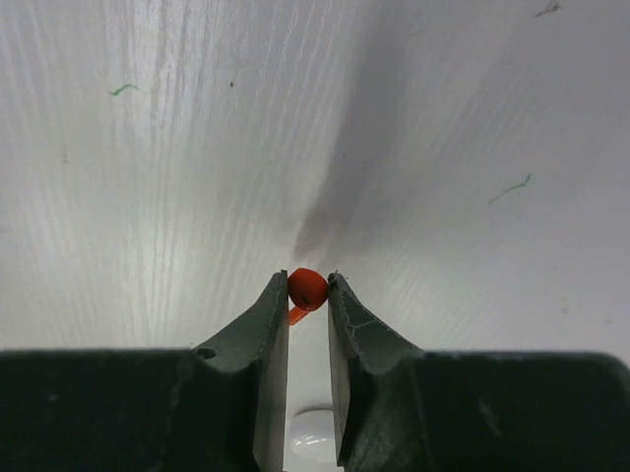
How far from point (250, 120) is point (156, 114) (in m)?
0.031

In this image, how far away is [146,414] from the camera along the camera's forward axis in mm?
31

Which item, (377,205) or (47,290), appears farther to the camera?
(47,290)

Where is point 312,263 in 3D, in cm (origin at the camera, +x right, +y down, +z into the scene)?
(-0.1, 1.1, 16.6)

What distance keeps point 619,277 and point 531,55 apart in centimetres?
11.8

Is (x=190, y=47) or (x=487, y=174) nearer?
(x=190, y=47)

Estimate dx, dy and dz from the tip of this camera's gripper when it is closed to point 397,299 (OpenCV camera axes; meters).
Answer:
(0.041, 0.012, 0.031)

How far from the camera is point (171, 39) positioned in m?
0.109

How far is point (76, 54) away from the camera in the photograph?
11.2cm

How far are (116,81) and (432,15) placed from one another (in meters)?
0.095

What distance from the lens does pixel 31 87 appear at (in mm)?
118

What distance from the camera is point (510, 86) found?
0.116m

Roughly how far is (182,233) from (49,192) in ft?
0.165

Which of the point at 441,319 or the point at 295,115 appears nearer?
the point at 295,115

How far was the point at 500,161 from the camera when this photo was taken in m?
0.133

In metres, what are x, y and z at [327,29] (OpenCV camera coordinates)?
(0.003, -0.058, 0.107)

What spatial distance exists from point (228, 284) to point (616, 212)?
0.161 meters

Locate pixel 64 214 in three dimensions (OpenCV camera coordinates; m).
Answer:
(-0.099, -0.009, 0.151)

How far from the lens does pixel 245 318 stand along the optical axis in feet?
0.323

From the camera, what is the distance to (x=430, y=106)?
4.76 inches

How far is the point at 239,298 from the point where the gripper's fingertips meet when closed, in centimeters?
4.8

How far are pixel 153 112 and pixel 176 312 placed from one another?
10.3 cm

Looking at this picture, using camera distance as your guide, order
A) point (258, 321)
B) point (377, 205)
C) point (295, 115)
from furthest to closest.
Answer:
point (377, 205), point (295, 115), point (258, 321)

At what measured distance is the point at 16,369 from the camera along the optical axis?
33 millimetres

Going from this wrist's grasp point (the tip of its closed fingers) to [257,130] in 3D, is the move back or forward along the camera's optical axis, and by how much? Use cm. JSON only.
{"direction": "back", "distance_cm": 2.3}

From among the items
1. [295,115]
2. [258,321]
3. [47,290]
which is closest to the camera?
[258,321]

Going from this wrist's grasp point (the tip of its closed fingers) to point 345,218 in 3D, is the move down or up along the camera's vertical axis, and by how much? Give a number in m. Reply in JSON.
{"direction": "up", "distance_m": 0.024}
